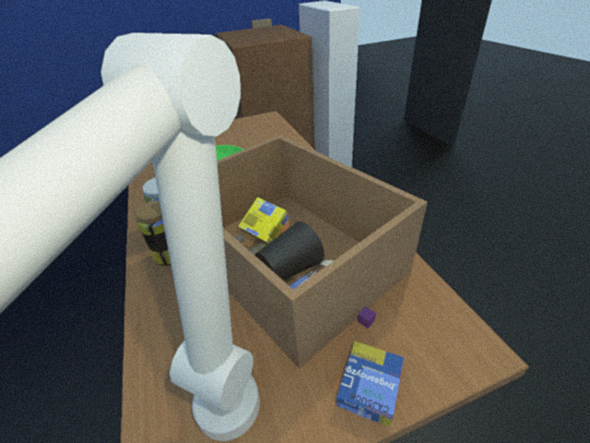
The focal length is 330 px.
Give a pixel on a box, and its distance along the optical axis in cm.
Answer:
[371,383], 47.1 cm

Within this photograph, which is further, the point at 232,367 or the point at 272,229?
the point at 272,229

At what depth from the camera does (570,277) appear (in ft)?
4.690

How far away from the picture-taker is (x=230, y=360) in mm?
387

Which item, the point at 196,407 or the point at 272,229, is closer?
the point at 196,407

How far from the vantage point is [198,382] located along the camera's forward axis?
0.383 metres

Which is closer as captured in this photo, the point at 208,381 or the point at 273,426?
the point at 208,381

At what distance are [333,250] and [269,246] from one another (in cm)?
19.8

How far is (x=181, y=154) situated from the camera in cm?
26.0

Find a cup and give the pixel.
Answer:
[292, 251]

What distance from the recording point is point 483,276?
146.2 cm

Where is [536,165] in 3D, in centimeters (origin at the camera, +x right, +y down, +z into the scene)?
(156.5, -36.1, 214.5)

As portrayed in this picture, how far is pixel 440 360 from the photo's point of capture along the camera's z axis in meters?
0.520

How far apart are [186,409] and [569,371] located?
50.38 inches

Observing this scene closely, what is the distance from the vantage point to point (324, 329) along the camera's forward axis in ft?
1.694

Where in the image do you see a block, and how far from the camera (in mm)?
[366,317], 564 mm

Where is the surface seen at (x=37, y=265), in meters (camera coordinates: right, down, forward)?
(-0.130, 0.022, 0.168)

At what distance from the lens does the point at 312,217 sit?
2.681 feet

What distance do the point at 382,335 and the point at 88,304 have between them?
141.3 cm

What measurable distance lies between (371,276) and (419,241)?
1222 mm
